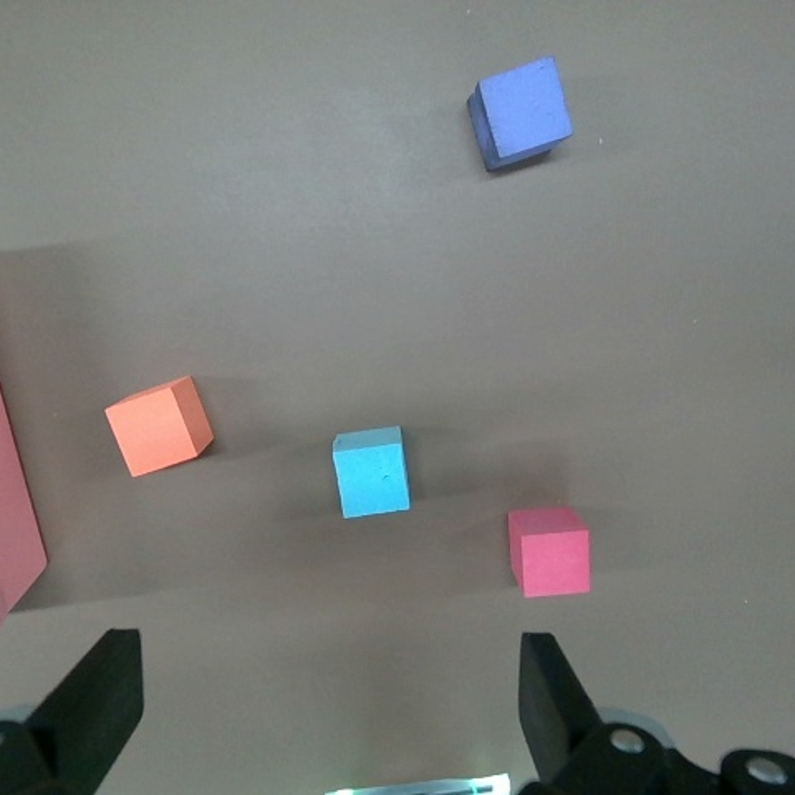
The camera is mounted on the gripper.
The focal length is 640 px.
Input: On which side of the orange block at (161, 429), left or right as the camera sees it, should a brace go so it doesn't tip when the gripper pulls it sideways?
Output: right
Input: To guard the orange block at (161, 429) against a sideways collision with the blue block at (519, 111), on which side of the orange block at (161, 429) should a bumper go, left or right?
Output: right
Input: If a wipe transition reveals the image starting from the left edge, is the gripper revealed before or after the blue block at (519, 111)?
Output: before
